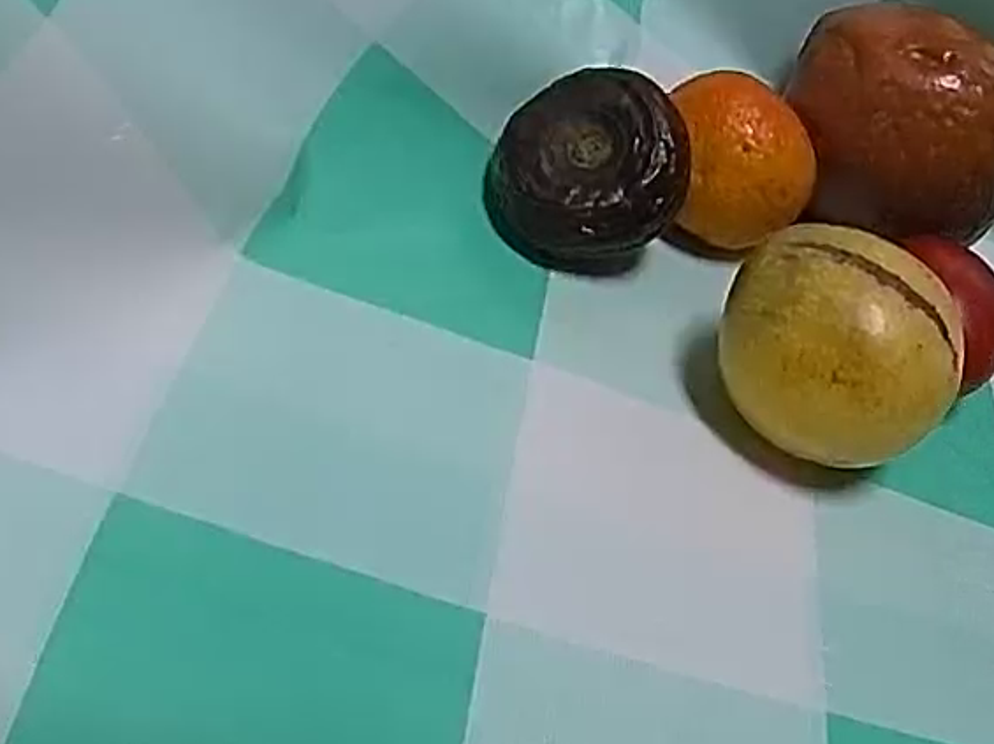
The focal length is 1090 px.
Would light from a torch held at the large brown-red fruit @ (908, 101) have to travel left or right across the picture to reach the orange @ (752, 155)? Left
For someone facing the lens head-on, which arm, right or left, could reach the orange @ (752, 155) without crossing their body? Left
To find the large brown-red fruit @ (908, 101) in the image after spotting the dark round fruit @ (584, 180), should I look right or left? Right
